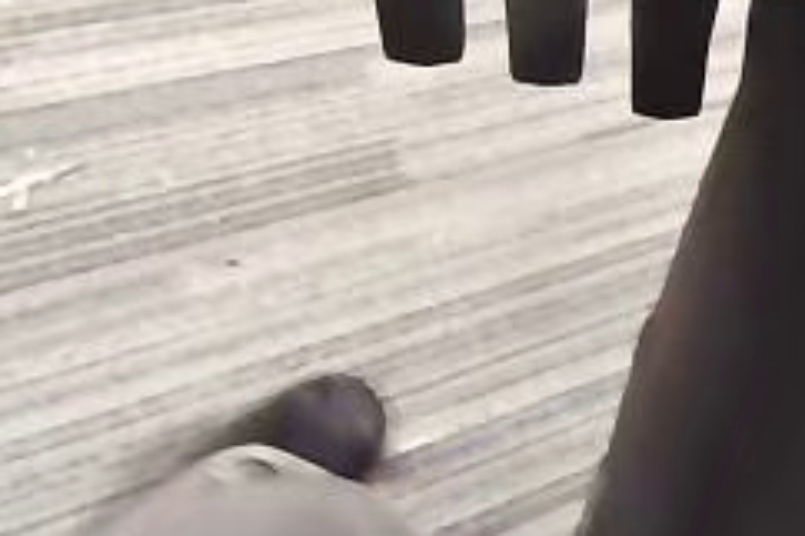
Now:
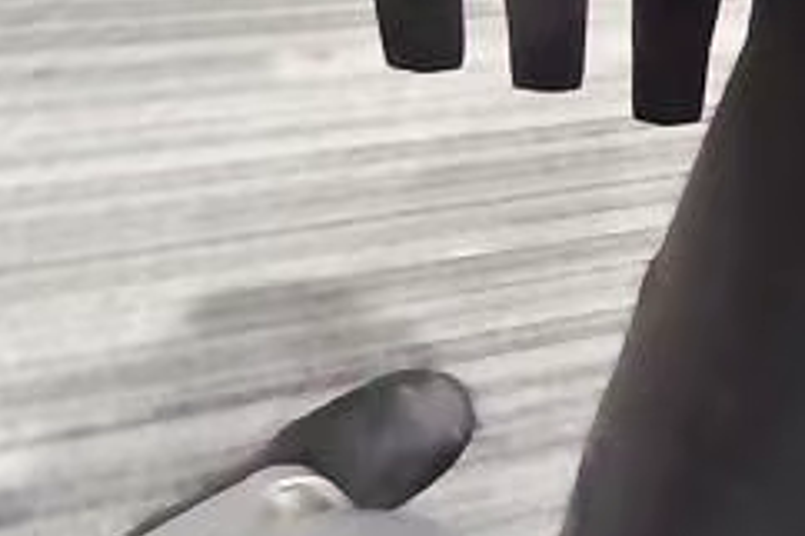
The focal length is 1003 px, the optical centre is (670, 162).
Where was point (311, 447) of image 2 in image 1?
on the gripper
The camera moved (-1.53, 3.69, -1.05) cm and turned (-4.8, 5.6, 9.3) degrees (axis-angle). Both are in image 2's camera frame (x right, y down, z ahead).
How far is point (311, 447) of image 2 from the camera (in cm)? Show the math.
Same point in image 1: it moves with the camera, so can't triangulate
Estimated depth: about 7.4 cm
